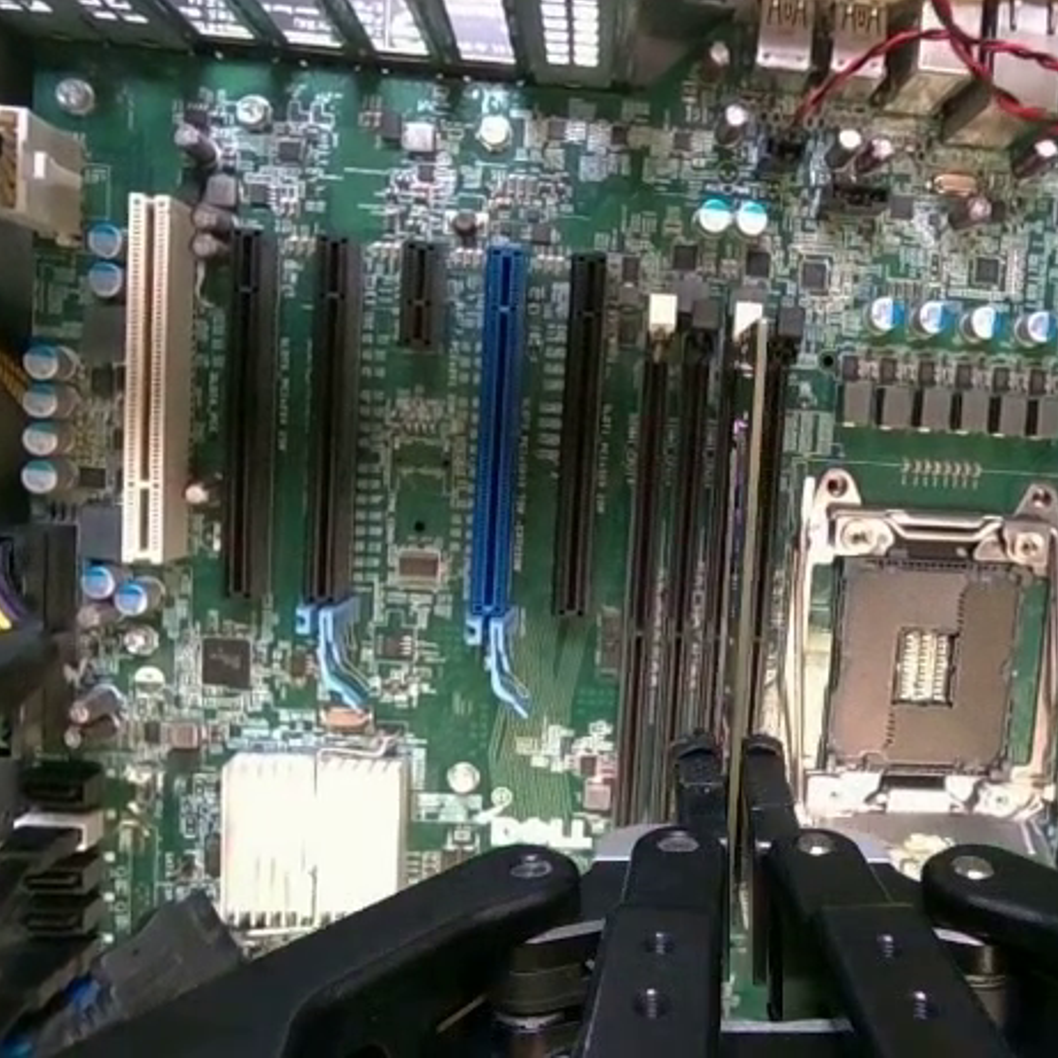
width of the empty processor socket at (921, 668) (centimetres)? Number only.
4.8

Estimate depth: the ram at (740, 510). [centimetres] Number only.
23.2

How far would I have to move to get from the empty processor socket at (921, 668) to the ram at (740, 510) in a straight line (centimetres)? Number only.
6.7

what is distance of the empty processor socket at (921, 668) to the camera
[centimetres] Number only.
24.3

